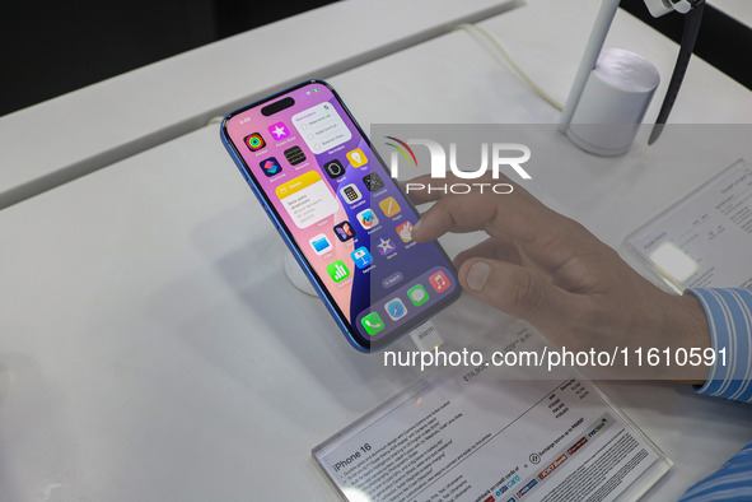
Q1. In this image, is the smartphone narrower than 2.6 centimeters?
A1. nope

